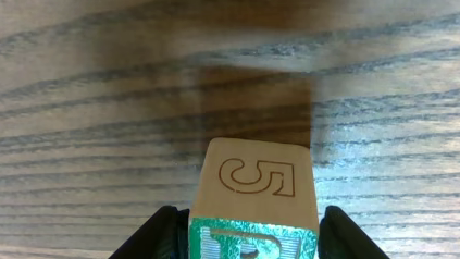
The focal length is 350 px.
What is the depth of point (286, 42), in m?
0.088
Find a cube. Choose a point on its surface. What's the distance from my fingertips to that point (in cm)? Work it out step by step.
Where the fingertips would meet: at (238, 226), depth ~ 9.5 cm
Cube: at (253, 216), depth ~ 8.2 cm
Ahead = object depth - fingertip depth = 8.2 - 9.5 = -1.3 cm
Right of the fingertips ~ 0.4 cm
Down from the fingertips ~ -0.7 cm
Straight-line distance = sqrt(ahead**2 + right**2 + down**2) = sqrt((-1.3)**2 + 0.4**2 + (-0.7)**2) = 1.5 cm
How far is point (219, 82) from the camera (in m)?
0.096
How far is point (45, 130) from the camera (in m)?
0.110
